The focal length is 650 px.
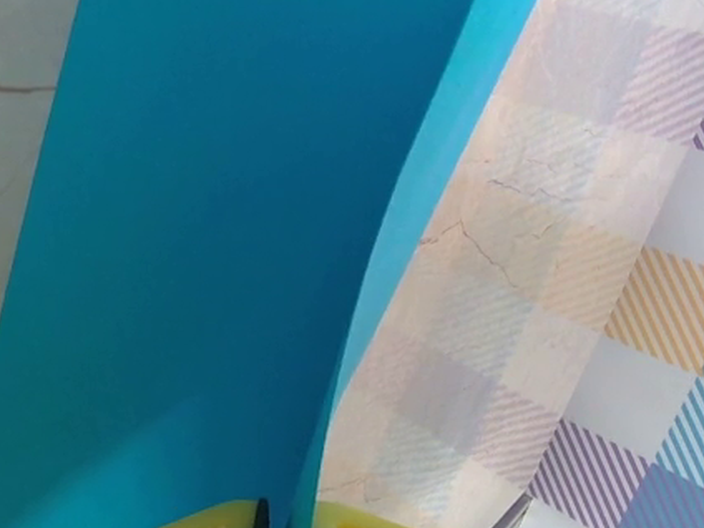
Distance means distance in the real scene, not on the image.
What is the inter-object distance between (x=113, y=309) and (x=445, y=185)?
98mm

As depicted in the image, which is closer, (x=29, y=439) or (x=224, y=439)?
(x=29, y=439)

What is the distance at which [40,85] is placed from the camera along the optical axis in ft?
0.21

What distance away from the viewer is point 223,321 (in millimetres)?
104

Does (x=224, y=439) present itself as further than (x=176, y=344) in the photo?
Yes

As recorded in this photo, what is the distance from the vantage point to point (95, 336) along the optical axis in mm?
83

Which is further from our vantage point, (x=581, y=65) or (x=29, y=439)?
(x=581, y=65)

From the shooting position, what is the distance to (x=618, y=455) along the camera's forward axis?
0.61 metres

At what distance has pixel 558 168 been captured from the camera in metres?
0.24

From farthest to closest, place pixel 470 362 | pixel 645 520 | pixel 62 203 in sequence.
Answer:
pixel 645 520 > pixel 470 362 > pixel 62 203

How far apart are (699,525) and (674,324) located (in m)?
0.17

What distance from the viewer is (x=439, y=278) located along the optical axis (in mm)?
188

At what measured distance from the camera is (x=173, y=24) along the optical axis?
0.247 ft

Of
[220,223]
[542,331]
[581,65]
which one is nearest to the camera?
[220,223]

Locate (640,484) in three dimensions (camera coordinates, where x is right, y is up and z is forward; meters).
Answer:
(0.254, -0.196, 0.602)

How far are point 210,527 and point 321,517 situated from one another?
0.045 ft

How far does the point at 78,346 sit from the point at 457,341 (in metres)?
0.16

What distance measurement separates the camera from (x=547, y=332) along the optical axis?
0.36m

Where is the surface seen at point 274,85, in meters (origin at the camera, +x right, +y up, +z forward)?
(-0.011, 0.025, 0.093)

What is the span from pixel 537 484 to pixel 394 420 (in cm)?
49.7

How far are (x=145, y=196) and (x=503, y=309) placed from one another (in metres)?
0.20

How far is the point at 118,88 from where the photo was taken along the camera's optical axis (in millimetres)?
72

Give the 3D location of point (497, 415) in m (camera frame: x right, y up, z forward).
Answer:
(0.073, -0.078, 0.340)
